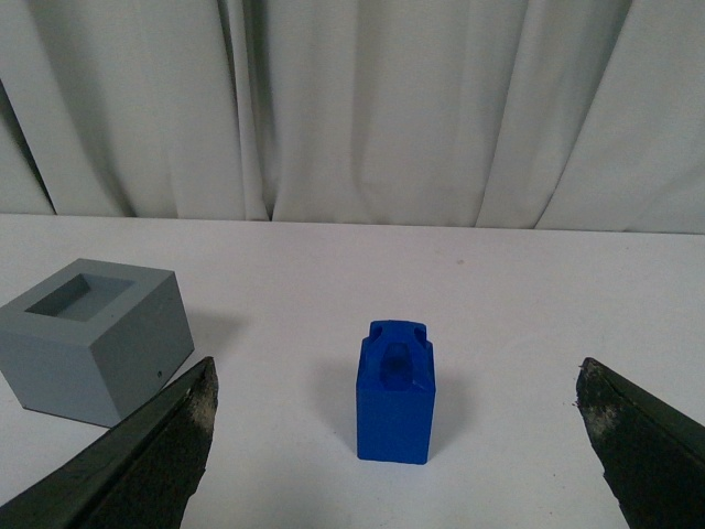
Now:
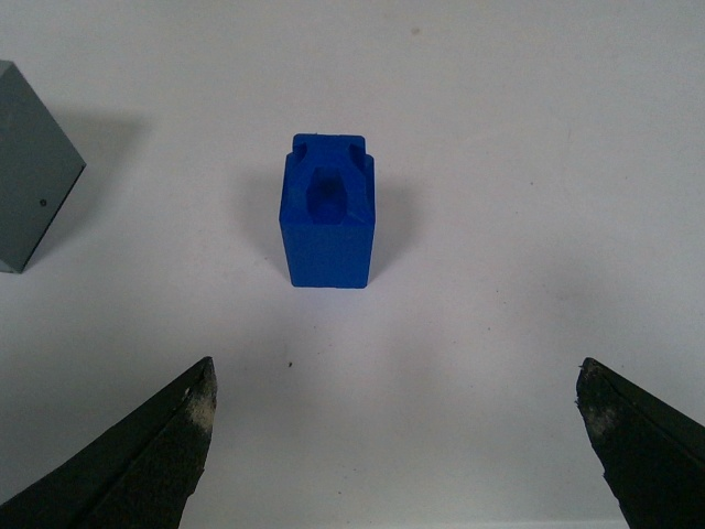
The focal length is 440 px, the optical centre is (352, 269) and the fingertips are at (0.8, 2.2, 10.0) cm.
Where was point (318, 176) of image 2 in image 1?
[390, 352]
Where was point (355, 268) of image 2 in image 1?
[416, 440]
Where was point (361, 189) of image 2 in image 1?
[425, 361]
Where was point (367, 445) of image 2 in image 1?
out of view
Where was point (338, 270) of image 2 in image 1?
[401, 441]
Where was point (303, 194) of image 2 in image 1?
[377, 364]
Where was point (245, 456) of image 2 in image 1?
out of view
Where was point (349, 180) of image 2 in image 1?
[415, 353]
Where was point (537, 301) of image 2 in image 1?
[597, 488]
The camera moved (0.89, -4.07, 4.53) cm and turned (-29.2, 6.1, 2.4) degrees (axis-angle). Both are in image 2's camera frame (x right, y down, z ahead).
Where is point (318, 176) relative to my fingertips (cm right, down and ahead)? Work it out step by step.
Same point in image 1: (390, 352)
Lens distortion: small
Without the rotation = (390, 352) rotated by (29.2, -6.1, -2.4) degrees = (341, 121)
Disparity in y = 121 - 176 = -55 px
Pixels from centre = 121 - 269 = -148 px
Depth = (focal length × move down - pixels from centre × move ahead) / disparity = (440 × (-4.07) - (-148) × 4.53) / (-55) = (-1790.8 - (-670.44)) / (-55) = -1120.36 / (-55) = 20.4 cm
Right of the camera = (x - centre x) × depth / focal length = (318 - 352) × 20.4 / 440 = -1.6 cm
Down from the camera = (y - centre y) × depth / focal length = (176 - 269) × 20.4 / 440 = -4.3 cm
Offset = (right, down, depth) - fingertips = (-1.6, -4.3, 20.4) - (0.8, 2.2, 10.0) = (-2.4, -6.5, 10.4) cm
If I closed now, would that point be between the fingertips? no
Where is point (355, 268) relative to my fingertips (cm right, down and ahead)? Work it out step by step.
Same point in image 1: (416, 440)
Lens distortion: small
Without the rotation = (416, 440) rotated by (29.2, -6.1, -2.4) degrees = (367, 205)
Disparity in y = 205 - 268 = -63 px
Pixels from centre = 205 - 269 = -64 px
Depth = (focal length × move down - pixels from centre × move ahead) / disparity = (440 × (-4.07) - (-64) × 4.53) / (-63) = (-1790.8 - (-289.92)) / (-63) = -1500.88 / (-63) = 23.8 cm
Right of the camera = (x - centre x) × depth / focal length = (355 - 352) × 23.8 / 440 = 0.2 cm
Down from the camera = (y - centre y) × depth / focal length = (268 - 269) × 23.8 / 440 = -0.1 cm
Offset = (right, down, depth) - fingertips = (0.2, -0.1, 23.8) - (0.8, 2.2, 10.0) = (-0.6, -2.3, 13.8) cm
If I closed now, would that point be between the fingertips? no
